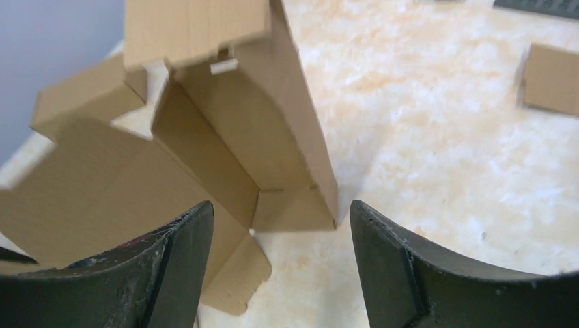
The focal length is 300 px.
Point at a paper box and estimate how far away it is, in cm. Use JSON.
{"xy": [222, 41], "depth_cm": 14.7}
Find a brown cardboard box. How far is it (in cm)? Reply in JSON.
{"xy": [101, 92], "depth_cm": 46.4}
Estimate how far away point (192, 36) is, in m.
0.152
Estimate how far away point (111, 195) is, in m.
0.170
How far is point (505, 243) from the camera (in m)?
0.256
